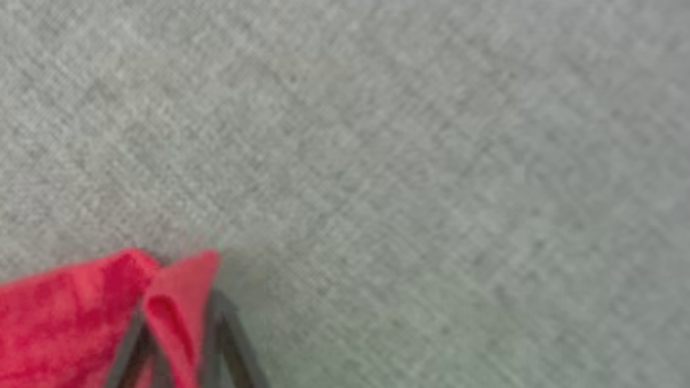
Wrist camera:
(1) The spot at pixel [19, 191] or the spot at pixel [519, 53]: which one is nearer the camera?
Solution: Should be the spot at pixel [19, 191].
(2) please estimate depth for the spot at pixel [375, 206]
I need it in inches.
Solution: 4.0 in or so.
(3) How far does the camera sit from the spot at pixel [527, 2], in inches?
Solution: The depth is 4.5 in.
